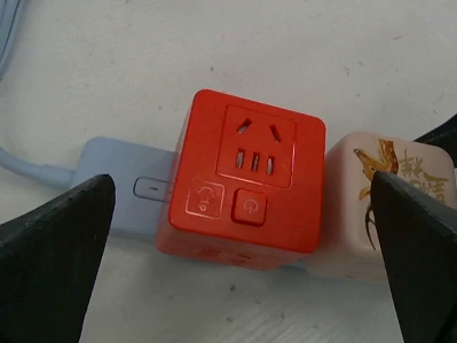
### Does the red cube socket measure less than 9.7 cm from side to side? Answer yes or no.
yes

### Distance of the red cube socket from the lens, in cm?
around 17.1 cm

